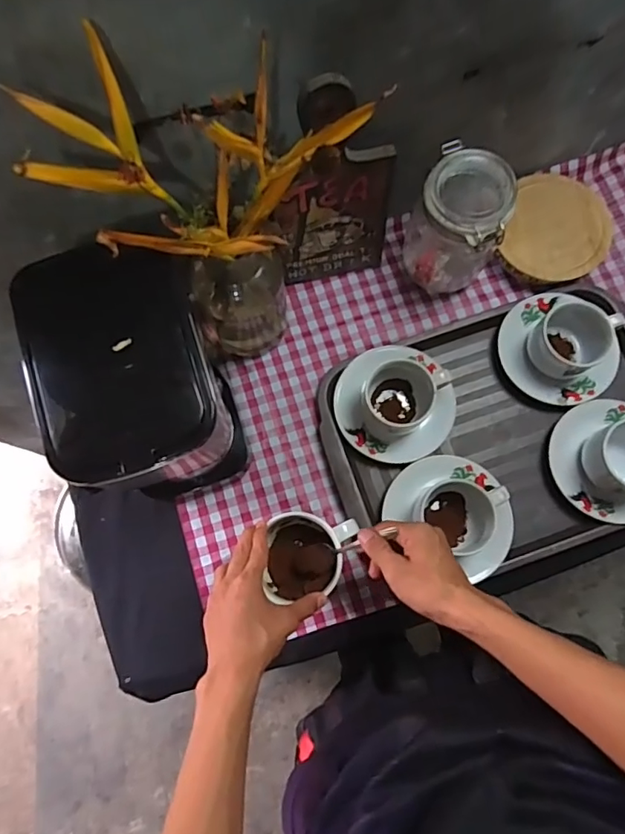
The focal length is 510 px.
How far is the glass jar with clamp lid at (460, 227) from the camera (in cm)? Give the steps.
Edge pixels: (491, 151), (429, 294)
True size ≈ 18.7 cm
Size in the image = √((491 − 429)² + (294 − 151)²) = 156 px
Depth = focal length × true size / size in the image = 510 × 18.7 / 156 = 61.1 cm
